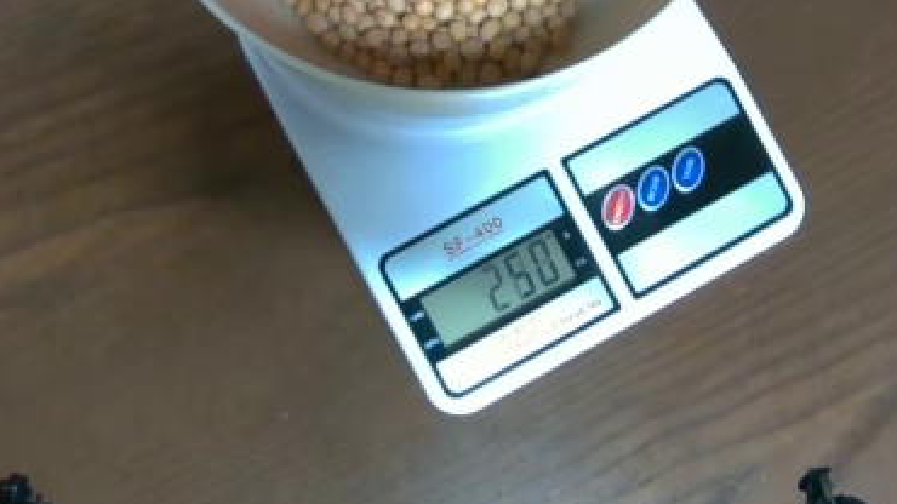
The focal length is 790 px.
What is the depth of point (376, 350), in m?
0.285
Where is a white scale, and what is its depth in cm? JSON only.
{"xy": [534, 221], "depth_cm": 27.3}
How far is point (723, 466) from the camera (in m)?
0.278
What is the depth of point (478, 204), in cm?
27.2
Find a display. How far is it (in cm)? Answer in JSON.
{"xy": [529, 272], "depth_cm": 27.2}
